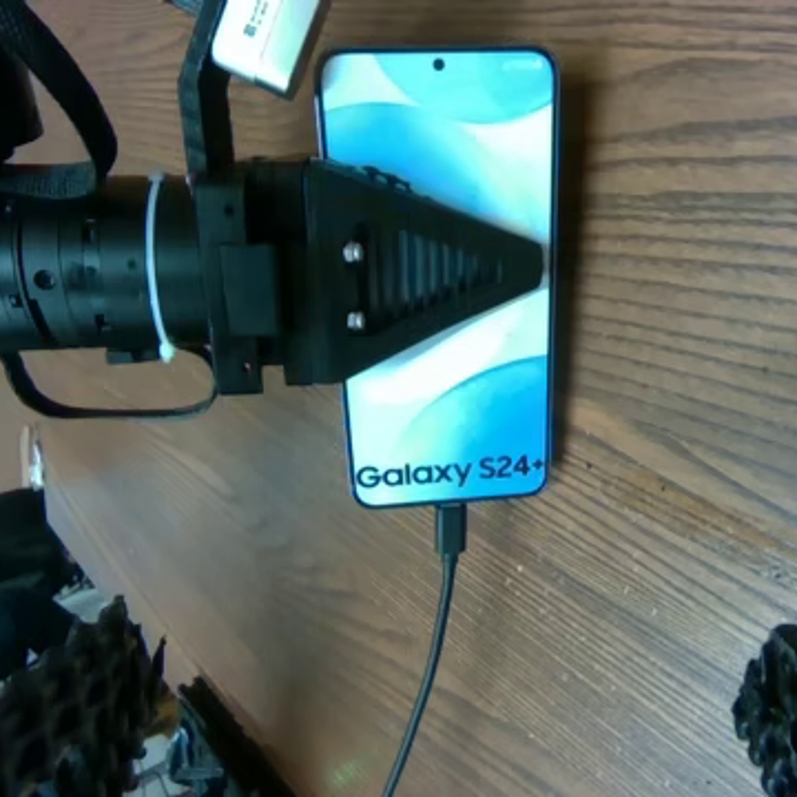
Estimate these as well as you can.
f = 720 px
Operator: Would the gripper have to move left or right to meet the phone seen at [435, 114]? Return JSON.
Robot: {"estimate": "left"}
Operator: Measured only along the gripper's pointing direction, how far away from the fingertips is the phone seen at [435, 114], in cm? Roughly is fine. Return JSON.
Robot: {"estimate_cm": 17}
